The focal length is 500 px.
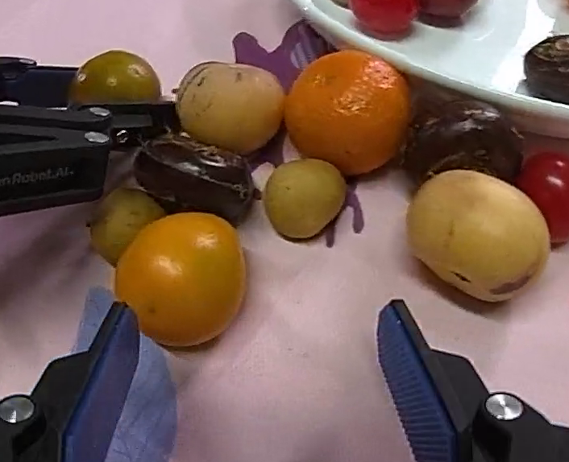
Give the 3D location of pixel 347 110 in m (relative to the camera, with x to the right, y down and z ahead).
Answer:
(0.021, -0.040, 0.162)

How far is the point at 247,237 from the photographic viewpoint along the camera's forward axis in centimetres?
17.5

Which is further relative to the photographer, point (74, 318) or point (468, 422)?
point (74, 318)

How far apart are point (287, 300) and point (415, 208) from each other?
1.98 inches

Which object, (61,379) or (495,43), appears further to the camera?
(495,43)

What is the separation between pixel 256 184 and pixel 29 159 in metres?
0.089

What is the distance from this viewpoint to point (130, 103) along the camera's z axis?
176 millimetres

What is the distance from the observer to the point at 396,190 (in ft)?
0.594

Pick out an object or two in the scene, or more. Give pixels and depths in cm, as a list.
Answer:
- orange fruit (181, 277): 13.3 cm

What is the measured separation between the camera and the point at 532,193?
0.508 feet

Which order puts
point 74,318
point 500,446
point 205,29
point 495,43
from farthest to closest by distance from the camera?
point 205,29, point 495,43, point 74,318, point 500,446

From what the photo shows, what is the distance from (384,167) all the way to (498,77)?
0.081 m

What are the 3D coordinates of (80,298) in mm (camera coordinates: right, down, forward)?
(-71, 25, 164)

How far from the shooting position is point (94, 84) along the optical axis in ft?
0.587

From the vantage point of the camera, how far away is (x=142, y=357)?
15.1cm

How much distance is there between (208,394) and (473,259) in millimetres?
86

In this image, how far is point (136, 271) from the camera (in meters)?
0.135

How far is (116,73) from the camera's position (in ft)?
0.589
